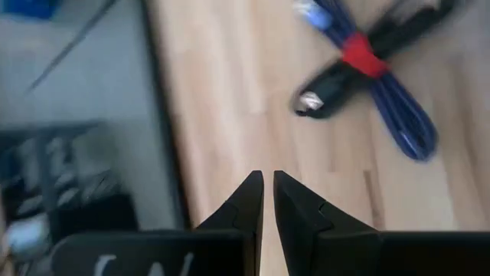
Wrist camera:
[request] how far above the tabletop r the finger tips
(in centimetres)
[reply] About 13.3 centimeters
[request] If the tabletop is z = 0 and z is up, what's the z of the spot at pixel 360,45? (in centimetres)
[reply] About 4.1 centimeters
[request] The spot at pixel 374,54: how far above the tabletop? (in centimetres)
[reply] About 3.8 centimeters
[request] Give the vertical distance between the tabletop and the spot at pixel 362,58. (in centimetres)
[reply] About 4.0 centimeters
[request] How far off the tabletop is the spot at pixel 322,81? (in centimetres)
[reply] About 2.9 centimeters
